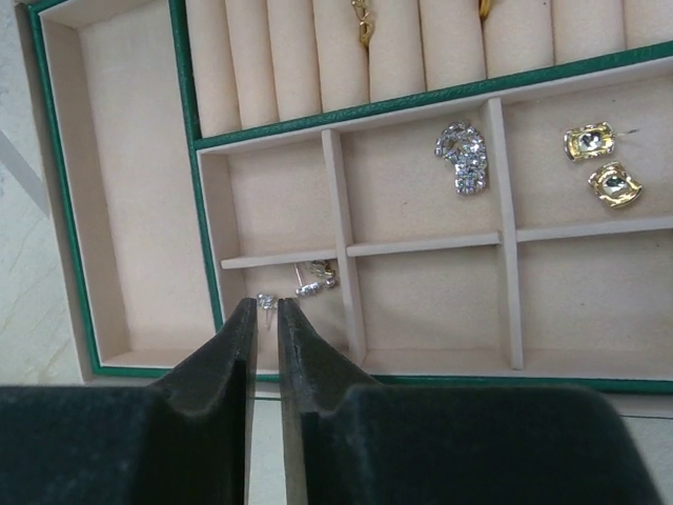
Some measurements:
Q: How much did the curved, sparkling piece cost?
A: Can't tell from a photo
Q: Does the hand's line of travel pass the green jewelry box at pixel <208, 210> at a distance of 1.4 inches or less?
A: Yes
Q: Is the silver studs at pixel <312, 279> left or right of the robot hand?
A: right
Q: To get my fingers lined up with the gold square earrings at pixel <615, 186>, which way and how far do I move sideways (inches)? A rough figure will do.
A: right: 4
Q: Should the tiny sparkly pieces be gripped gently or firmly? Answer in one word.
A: Gently
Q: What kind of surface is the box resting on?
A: A pale, marbled-looking surface
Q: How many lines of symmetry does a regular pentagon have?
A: A regular pentagon has five lines of symmetry.
